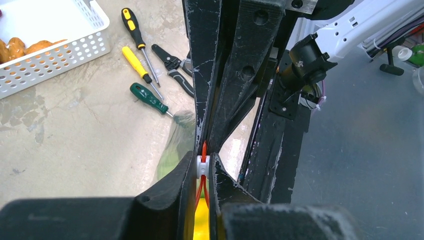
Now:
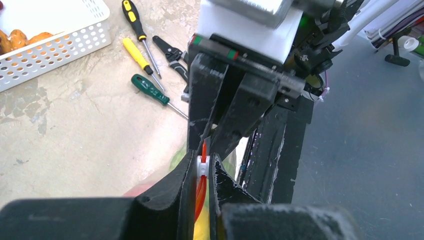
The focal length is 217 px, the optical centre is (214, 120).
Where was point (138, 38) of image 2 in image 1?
[137, 46]
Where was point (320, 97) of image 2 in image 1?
[317, 106]
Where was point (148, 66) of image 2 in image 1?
[147, 75]
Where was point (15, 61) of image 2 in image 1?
[14, 70]
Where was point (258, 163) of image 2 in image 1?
[256, 172]
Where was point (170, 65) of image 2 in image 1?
[169, 74]
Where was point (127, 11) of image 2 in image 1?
[127, 20]
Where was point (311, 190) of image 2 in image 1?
[308, 199]
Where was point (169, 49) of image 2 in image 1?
[168, 57]
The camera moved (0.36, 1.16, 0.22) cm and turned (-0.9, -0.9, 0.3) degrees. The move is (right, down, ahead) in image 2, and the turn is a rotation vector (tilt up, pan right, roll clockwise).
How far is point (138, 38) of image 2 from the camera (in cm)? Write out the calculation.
Match in image 1: (137, 46)
Lens distortion: small
Without the rotation = (137, 46) rotated by (0.9, 0.9, -0.3) degrees = (140, 43)
Shift in y = 43 - 38 = 5 px, too small to triangulate
Estimated depth ≈ 47.2 cm
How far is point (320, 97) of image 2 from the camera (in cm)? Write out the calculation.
Match in image 1: (317, 106)
Lens distortion: small
Without the rotation = (317, 106) rotated by (0.9, 0.9, -0.3) degrees = (321, 102)
Shift in y = 102 - 97 = 5 px, too small to triangulate
Estimated depth ≈ 54.9 cm
